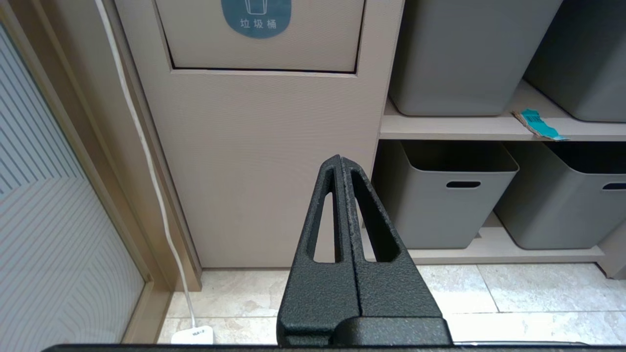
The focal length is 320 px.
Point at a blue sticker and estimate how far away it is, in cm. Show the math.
Location: (257, 17)
Endpoints: (225, 19), (290, 19)
Size in pixels = 290 − 225 = 65 px
True size ≈ 9.6 cm
Distance from the camera = focal length × true size / size in pixels = 320 × 9.6 / 65 = 47.3 cm
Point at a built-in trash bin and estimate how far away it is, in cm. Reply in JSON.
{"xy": [442, 179], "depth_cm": 71.9}
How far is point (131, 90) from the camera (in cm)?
50.7
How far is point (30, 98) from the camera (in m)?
0.419
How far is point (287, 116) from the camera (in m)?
0.577
